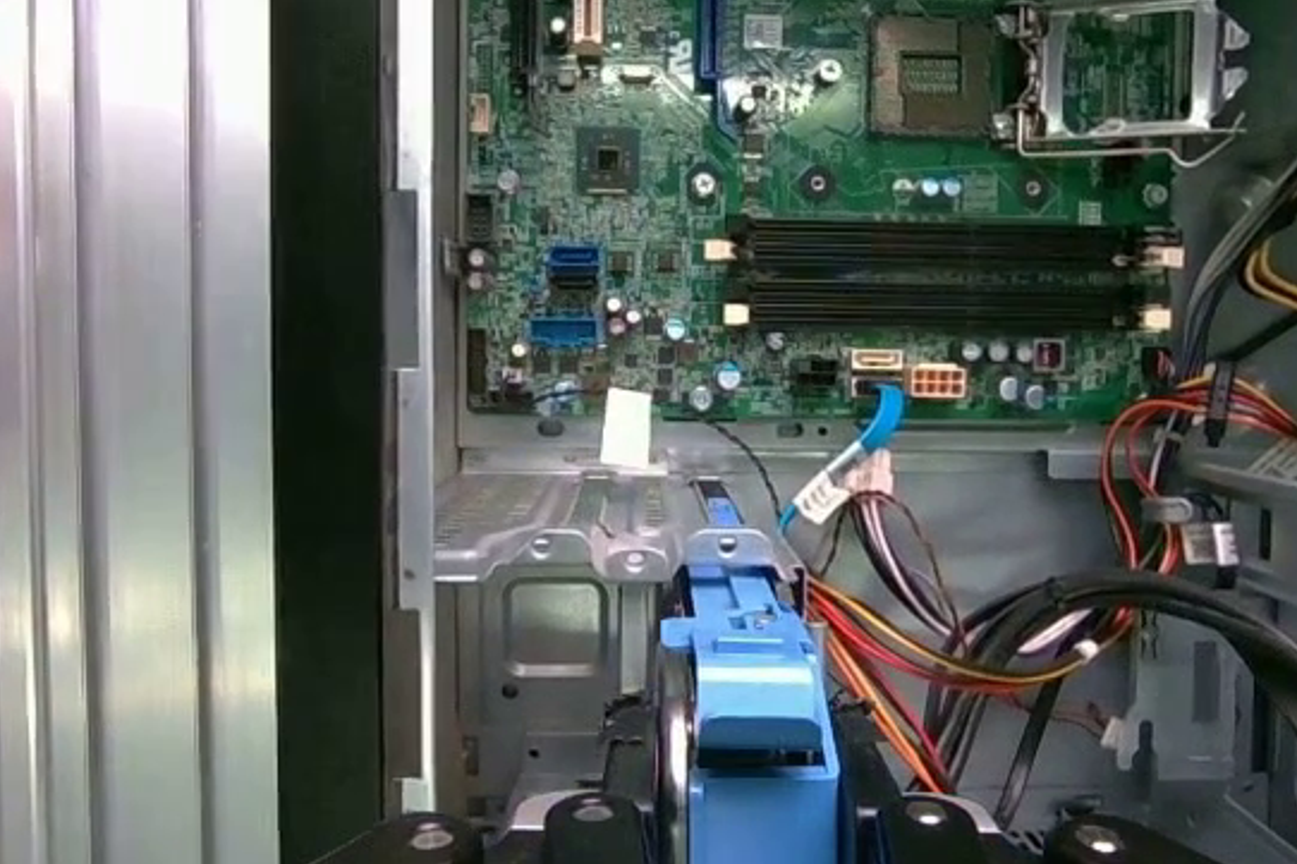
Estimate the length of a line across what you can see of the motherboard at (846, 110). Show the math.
Actual span ≈ 23.8 cm
Opposite edges: (467, 110), (1185, 110)
Span in the image = 1185 − 467 = 718 px
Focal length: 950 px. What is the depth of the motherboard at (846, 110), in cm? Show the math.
Depth = focal length × actual span ÷ span in the image = 950 × 23.8 ÷ 718 = 31.5 cm
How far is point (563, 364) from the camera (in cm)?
32.0
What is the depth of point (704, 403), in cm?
31.9
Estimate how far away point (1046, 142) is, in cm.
31.9
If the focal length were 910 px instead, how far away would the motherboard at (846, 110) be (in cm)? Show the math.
Depth = focal length × actual span ÷ span in the image = 910 × 23.8 ÷ 718 = 30.2 cm
